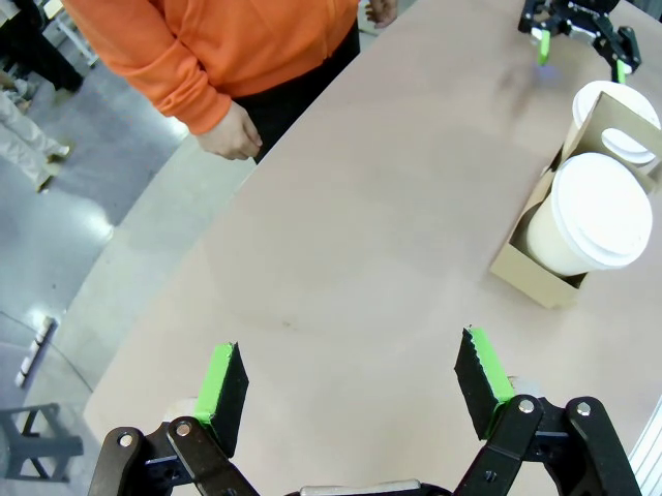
> Do you think the point at x=624, y=68 or the point at x=37, y=191 is closer to the camera?
The point at x=624, y=68 is closer.
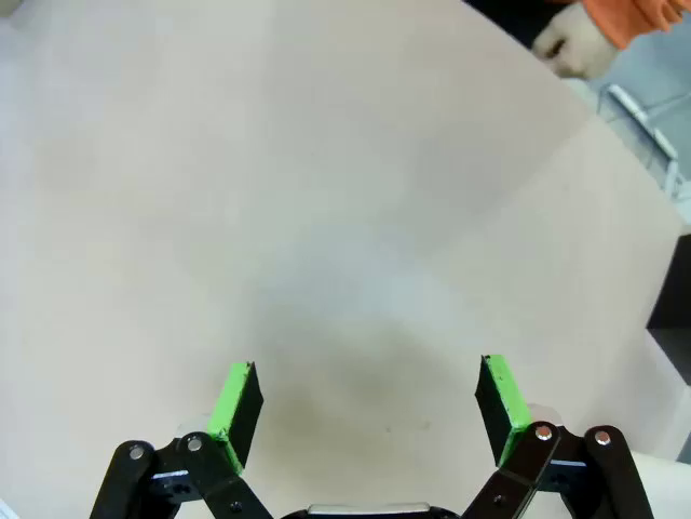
> Do you think the point at x=595, y=230 or the point at x=274, y=414 is closer to the camera?
The point at x=274, y=414 is closer.
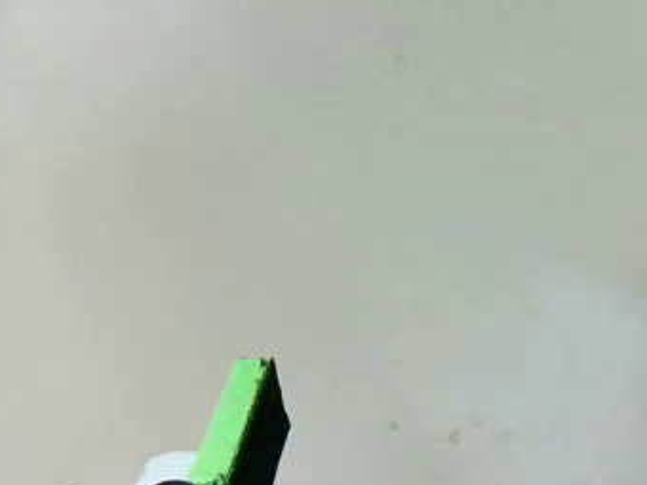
> Do you think the point at x=126, y=474 or the point at x=436, y=482 is closer to the camera?
The point at x=436, y=482 is closer.
